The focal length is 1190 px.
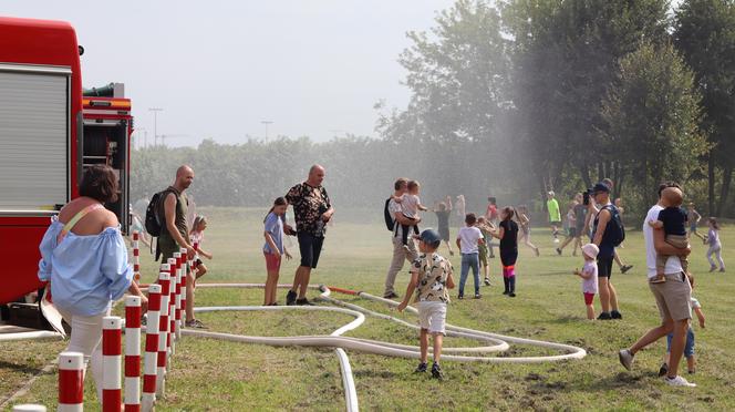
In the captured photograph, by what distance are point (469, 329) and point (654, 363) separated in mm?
2752

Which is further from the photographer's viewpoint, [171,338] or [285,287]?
[285,287]

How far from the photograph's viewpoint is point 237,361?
451 inches

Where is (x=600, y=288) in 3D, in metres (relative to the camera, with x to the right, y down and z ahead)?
(3.15, 1.11, 16.05)

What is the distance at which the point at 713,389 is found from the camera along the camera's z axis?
1051 cm

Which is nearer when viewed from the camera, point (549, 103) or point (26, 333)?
point (26, 333)

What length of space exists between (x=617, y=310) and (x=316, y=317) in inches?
160

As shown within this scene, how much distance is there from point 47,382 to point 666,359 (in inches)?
222

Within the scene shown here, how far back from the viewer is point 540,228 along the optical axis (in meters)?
59.0

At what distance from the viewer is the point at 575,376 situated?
1096 cm

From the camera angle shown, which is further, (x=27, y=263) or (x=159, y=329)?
(x=27, y=263)

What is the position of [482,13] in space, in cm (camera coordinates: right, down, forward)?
(769, -1289, 7969)

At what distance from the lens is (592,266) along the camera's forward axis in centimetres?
1616

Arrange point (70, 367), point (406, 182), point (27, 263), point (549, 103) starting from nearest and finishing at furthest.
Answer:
point (70, 367)
point (27, 263)
point (406, 182)
point (549, 103)

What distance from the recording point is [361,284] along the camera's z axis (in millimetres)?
22453

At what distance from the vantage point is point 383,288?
21.1 m

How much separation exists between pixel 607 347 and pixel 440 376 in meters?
3.23

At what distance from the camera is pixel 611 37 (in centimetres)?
5884

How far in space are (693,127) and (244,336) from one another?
135 feet

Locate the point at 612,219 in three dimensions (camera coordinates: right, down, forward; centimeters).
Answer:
(330, 19, 1599)

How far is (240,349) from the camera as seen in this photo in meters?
12.3

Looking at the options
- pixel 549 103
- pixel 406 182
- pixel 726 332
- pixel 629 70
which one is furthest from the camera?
pixel 549 103

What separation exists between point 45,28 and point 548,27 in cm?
5192
